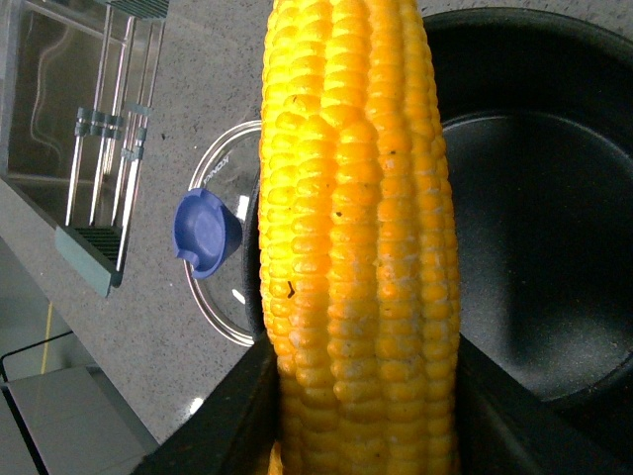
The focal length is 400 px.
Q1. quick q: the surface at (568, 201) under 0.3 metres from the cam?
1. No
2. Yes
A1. 2.

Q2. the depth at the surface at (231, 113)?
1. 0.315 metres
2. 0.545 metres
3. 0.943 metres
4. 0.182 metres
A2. 1.

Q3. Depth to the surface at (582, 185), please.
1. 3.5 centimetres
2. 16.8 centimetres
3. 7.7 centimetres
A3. 2.

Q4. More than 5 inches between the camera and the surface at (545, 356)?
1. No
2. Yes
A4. 2.

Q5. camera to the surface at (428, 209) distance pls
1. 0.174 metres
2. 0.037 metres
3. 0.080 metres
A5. 3.

